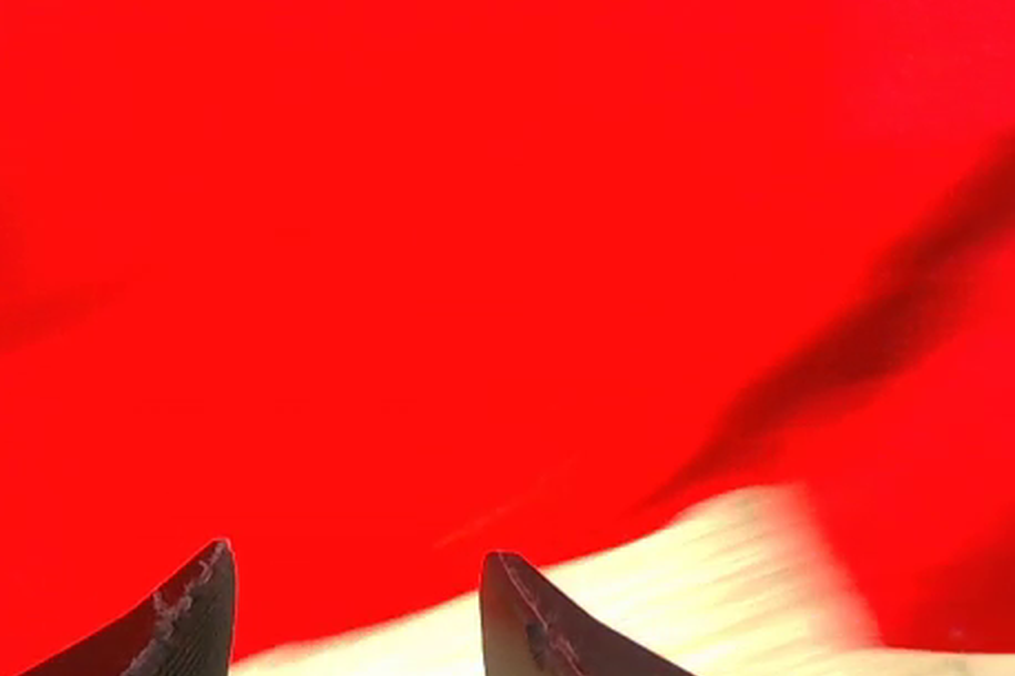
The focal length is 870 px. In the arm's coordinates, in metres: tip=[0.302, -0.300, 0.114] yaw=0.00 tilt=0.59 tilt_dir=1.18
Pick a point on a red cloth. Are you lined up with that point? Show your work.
Red cloth: pixel (364, 253)
Where the gripper would land: (280, 417)
Error right in the picture ≈ 0.023 m
Error up in the picture ≈ 0.043 m
Picture right, in the arm's axes = (cos(yaw), sin(yaw)) = (cos(0.00), sin(0.00)) = (1.000, 0.000)
Picture up, in the arm's axes = (-sin(yaw), cos(yaw)) = (0.000, 1.000)
Move = error right × picture right + error up × picture up = 0.023 × (1.000, 0.000) + 0.043 × (0.000, 1.000) = (0.023, 0.043) m
New position = tip + move = (0.302, -0.300) + (0.023, 0.043) = (0.325, -0.257) m
Distance to move = √(0.023² + 0.043²) = 0.049 m
Lined up (within 0.02 m)? 0.049 ≥ 0.02, so no
